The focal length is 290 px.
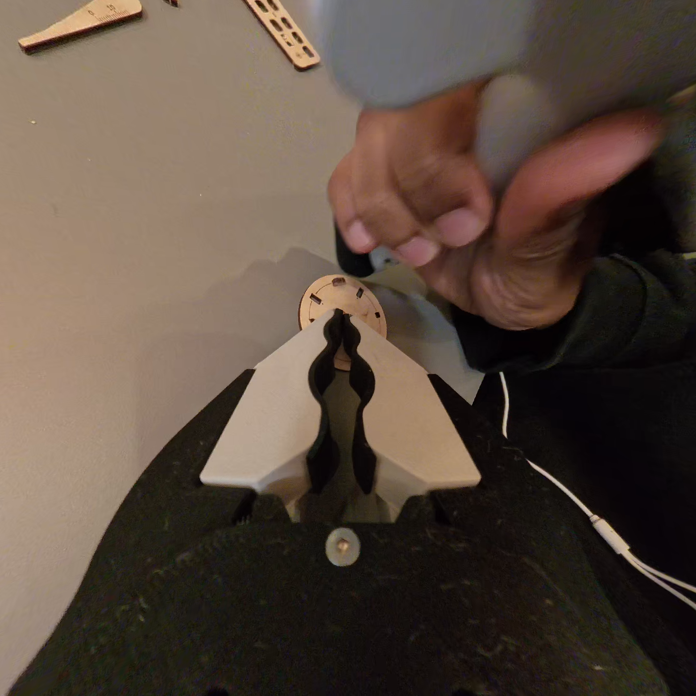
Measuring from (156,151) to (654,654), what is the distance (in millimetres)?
297

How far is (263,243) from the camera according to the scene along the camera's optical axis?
14.3 cm

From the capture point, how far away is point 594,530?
0.508 feet

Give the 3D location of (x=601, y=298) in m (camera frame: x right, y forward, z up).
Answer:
(0.138, 0.158, 0.027)

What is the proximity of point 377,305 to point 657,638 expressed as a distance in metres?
0.19

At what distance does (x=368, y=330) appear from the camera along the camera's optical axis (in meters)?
0.12

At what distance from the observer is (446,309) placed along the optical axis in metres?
0.22

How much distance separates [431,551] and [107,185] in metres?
0.16

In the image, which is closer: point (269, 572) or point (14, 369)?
point (269, 572)

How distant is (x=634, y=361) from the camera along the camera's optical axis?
0.20 meters

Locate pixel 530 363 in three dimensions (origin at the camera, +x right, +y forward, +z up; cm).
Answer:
(11.8, 18.9, -1.0)

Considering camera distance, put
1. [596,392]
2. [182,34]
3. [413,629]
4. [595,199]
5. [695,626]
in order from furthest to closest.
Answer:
[596,392], [182,34], [695,626], [595,199], [413,629]

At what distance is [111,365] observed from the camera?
0.10 m

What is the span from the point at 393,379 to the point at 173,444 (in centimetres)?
6.3

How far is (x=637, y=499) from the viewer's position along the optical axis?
158mm

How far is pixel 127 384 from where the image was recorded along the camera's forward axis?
104 mm

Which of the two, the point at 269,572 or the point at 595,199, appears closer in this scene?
the point at 269,572

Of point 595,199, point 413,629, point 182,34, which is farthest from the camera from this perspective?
point 182,34

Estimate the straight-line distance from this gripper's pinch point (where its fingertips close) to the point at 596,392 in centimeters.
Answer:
18.5

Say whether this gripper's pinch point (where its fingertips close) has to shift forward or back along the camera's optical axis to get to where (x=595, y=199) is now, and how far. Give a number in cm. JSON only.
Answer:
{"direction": "back", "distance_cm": 7.1}

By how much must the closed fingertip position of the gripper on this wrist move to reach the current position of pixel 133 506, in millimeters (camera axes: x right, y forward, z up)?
(-44, -93, -47)

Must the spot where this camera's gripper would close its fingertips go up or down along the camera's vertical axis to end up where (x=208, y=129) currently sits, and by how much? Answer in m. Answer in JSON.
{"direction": "up", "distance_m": 0.091}

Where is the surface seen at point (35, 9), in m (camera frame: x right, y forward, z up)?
(-0.121, 0.113, 0.131)

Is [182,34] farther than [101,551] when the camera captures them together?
Yes

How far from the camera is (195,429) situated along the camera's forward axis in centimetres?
7.6

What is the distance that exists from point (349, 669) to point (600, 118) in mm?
94
